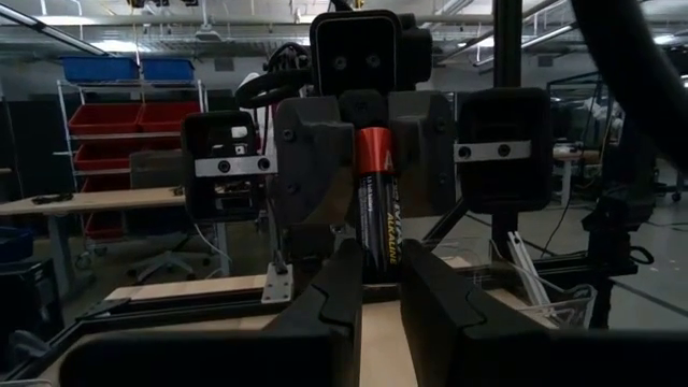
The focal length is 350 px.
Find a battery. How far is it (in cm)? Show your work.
Pixel: (378, 232)
Edge pixels: (377, 127), (380, 282)
Size in the image = sqrt((380 - 377)^2 + (282 - 127)^2) = 155 px
True size ≈ 5.0 cm
Depth = focal length * true size / size in the image = 350 * 5.0 / 155 = 11.3 cm
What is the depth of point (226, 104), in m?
3.625
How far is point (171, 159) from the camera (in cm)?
316.3
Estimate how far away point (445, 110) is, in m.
0.131
